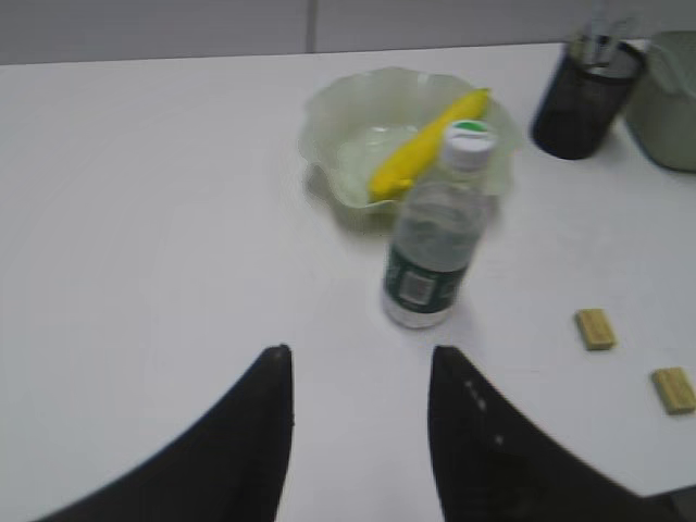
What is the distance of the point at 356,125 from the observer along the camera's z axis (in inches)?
21.93

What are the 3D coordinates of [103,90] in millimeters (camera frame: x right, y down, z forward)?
(-272, -168, 600)

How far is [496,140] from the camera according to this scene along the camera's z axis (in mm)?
512

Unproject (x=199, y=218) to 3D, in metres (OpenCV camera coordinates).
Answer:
(-0.134, -0.022, 0.481)

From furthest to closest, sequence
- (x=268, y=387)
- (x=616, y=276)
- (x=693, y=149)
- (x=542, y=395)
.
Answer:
(x=693, y=149)
(x=616, y=276)
(x=542, y=395)
(x=268, y=387)

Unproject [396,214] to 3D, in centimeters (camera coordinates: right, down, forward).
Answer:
(4.3, -2.4, 47.1)

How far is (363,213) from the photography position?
1.509ft

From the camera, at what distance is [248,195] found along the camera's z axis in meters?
0.504

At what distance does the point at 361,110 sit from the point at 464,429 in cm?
49.8

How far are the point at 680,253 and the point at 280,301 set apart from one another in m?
0.360

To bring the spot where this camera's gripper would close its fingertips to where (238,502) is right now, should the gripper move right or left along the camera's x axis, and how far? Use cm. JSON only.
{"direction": "left", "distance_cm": 1.7}

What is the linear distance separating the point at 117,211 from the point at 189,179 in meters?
0.071

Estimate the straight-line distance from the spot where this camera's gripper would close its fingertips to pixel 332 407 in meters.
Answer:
0.264

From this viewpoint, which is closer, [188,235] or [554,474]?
[554,474]

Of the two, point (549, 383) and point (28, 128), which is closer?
point (549, 383)

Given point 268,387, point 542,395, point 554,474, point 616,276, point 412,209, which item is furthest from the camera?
point 616,276

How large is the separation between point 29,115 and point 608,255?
588 mm

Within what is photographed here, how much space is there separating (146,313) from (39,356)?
7.5cm

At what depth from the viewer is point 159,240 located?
1.511 ft

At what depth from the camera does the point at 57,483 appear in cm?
33.1

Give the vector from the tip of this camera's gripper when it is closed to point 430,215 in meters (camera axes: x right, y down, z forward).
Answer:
(0.049, -0.052, 0.215)

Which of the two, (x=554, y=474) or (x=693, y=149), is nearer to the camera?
(x=554, y=474)

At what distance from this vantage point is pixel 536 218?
0.506 m

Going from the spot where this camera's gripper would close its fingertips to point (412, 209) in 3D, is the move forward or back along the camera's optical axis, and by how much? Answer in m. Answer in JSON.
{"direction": "forward", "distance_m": 0.223}

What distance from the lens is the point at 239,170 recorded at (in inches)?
20.73

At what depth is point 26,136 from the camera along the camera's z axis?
54.2 centimetres

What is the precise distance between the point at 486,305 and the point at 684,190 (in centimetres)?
27.0
